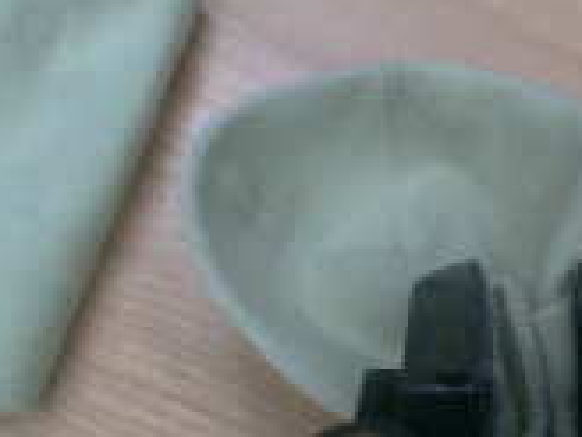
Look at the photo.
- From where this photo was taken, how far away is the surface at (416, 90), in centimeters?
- Approx. 11.1 cm
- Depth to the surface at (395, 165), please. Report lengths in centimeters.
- Approx. 11.1 cm
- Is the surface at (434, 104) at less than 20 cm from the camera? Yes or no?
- Yes
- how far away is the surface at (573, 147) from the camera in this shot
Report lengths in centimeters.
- Approx. 10.5 cm
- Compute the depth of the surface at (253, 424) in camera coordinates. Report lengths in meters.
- Approx. 0.117 m
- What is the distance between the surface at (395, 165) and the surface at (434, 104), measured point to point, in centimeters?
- Approx. 1.0 cm
